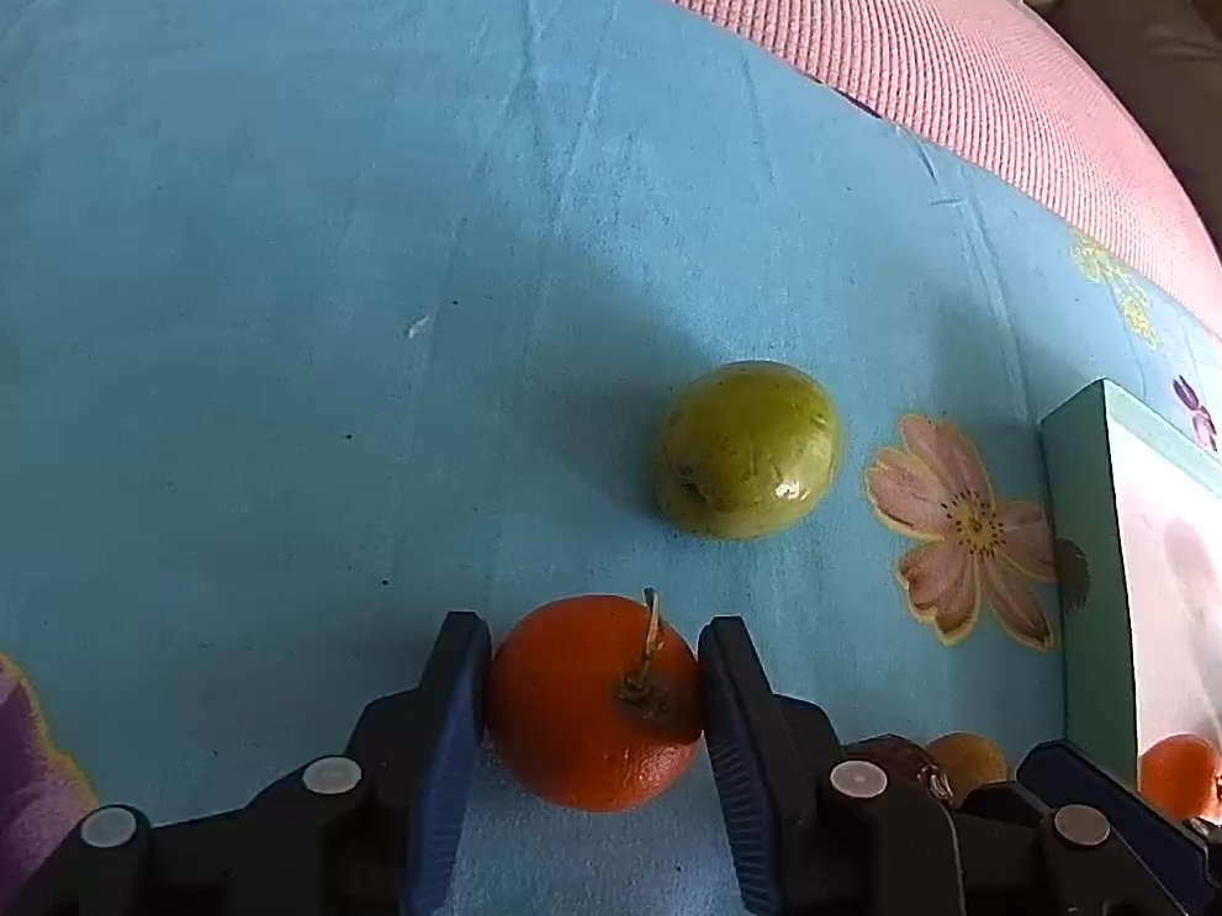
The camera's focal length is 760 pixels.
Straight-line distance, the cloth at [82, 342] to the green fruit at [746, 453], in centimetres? 13.7cm
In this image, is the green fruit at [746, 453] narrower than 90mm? yes
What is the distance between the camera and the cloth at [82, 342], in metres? 0.129m
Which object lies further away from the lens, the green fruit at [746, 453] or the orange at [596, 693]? the green fruit
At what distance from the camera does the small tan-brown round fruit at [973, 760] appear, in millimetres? 136mm
